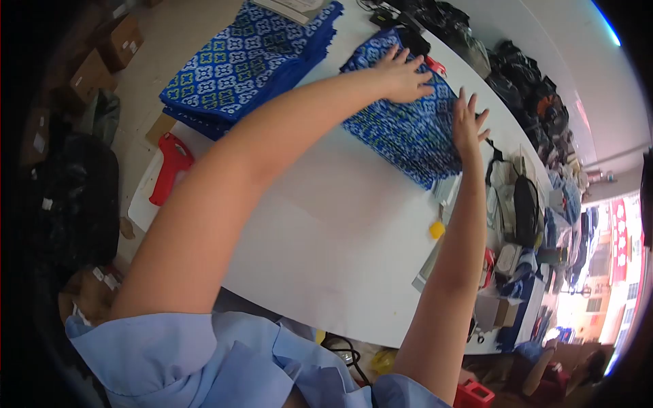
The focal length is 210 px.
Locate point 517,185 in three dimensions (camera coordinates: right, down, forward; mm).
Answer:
(632, -47, 523)

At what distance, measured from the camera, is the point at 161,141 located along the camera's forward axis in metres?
0.279

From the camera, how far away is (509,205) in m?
0.522

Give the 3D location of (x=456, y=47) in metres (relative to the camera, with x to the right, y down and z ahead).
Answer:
(0.988, -1.244, 1.167)

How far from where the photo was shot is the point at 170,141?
0.283 meters

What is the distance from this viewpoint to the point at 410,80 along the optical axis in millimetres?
269

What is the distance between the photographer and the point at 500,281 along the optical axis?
0.505 meters

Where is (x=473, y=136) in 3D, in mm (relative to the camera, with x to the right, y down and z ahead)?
(242, -110, 297)

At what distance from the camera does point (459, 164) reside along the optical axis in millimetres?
340

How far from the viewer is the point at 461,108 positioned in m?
0.310

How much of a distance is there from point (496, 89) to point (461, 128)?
81.80 inches

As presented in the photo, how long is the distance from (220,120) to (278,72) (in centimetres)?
10.9

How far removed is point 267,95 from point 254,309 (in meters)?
0.358

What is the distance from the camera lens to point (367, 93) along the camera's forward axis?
226 mm

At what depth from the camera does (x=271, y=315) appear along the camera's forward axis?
33.7cm

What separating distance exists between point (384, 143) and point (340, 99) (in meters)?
0.222
